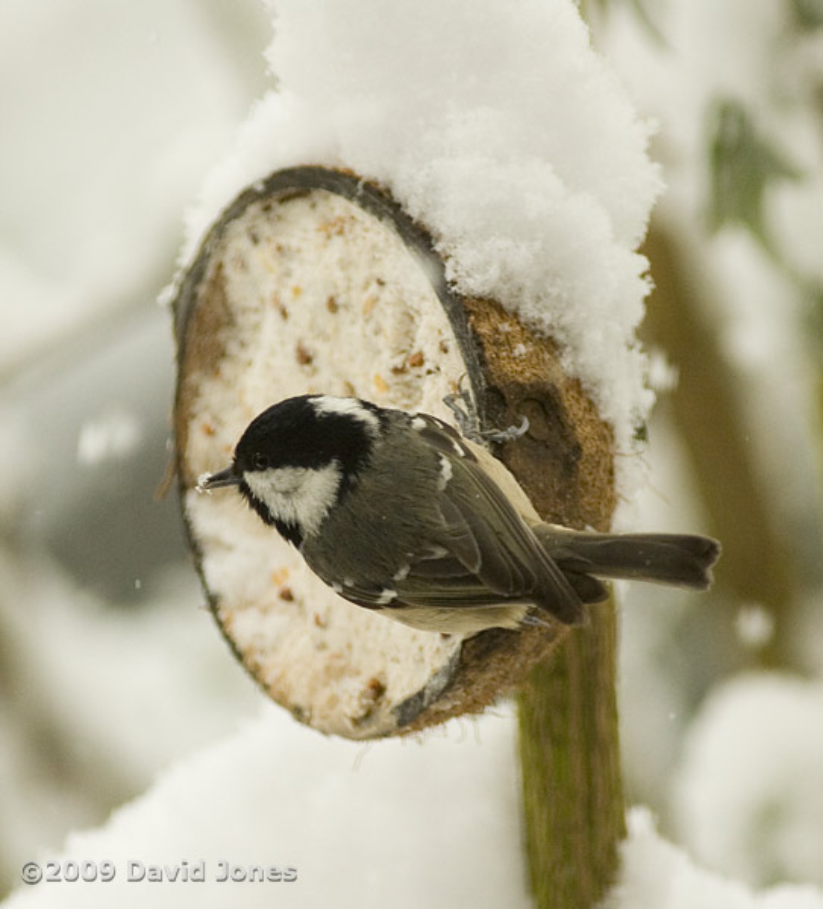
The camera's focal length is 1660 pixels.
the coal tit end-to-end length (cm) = 9.4
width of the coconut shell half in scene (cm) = 12.1
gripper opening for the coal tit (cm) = 3.8
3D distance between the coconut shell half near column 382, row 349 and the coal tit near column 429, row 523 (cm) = 4.4
